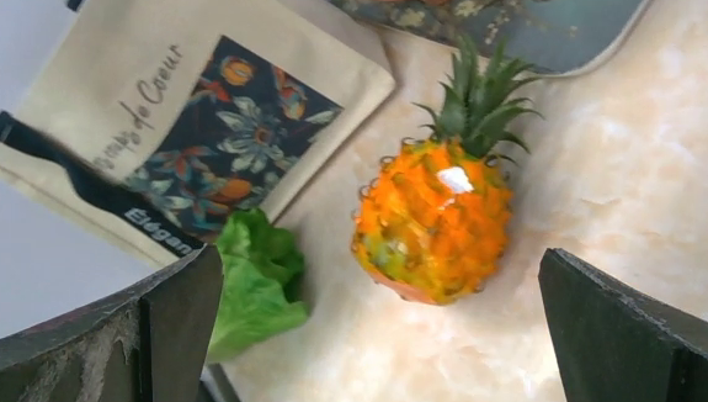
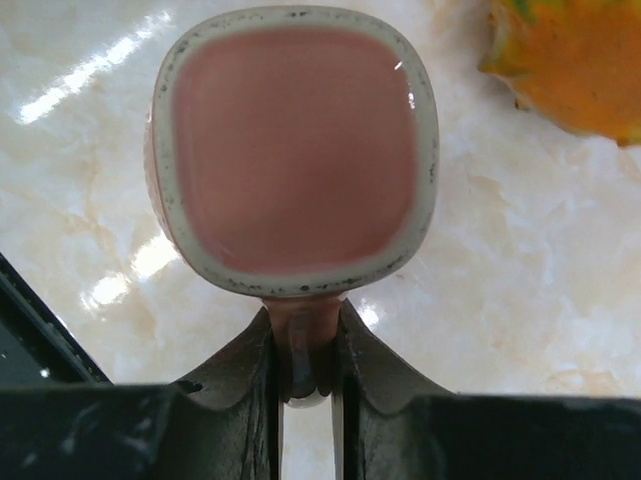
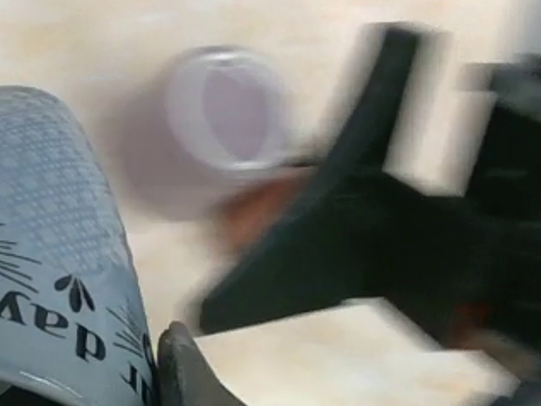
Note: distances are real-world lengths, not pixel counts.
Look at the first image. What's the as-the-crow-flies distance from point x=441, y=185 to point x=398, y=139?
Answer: roughly 19.0 cm
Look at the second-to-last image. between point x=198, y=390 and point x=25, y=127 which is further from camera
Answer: point x=25, y=127
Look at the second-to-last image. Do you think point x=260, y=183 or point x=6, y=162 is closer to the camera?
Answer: point x=260, y=183
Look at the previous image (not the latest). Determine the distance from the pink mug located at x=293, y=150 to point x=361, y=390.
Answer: roughly 4.6 cm
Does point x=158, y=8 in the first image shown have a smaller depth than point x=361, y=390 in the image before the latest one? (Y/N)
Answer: N
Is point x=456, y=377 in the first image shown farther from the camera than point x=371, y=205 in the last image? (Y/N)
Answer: Y
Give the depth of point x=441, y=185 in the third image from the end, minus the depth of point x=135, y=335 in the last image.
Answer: 20.5 cm
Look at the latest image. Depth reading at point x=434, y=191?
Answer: roughly 26.4 cm
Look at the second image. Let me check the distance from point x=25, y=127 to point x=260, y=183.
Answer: roughly 12.9 cm
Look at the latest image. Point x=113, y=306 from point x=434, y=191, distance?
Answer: roughly 16.8 cm
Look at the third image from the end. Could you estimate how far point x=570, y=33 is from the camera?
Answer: roughly 39.4 cm
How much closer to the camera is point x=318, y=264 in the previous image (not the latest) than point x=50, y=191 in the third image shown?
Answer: 3.7 cm
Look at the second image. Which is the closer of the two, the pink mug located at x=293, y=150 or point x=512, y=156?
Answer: the pink mug located at x=293, y=150
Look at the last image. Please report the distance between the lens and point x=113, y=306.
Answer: roughly 11.6 cm
